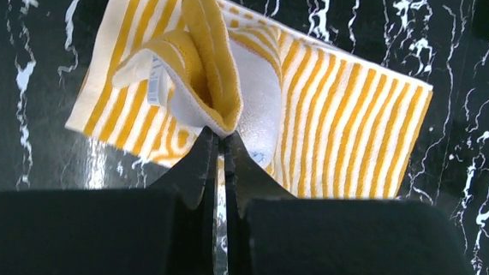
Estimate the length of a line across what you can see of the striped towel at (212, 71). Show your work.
Physical size ~ 36.4 cm
Endpoints: (99, 31), (413, 143)
Size in the image = sqrt((413 - 99)**2 + (143 - 31)**2) = 333 px
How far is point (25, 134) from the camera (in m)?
0.31
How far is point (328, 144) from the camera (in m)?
0.37
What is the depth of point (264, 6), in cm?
34.4
